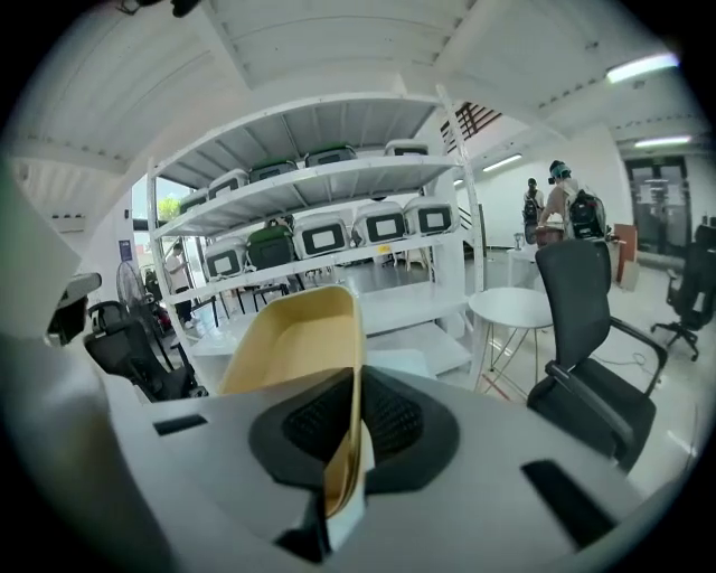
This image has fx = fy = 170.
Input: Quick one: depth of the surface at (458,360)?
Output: The camera is 100.5 centimeters from the surface at (458,360).
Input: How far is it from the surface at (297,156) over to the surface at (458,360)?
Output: Looks like 192.0 centimeters.
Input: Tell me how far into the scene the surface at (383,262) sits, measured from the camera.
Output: It's about 492.8 centimeters away.
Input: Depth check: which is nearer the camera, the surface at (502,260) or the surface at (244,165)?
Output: The surface at (244,165) is nearer.
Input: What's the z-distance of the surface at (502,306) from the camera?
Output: 67.9 centimeters, roughly.
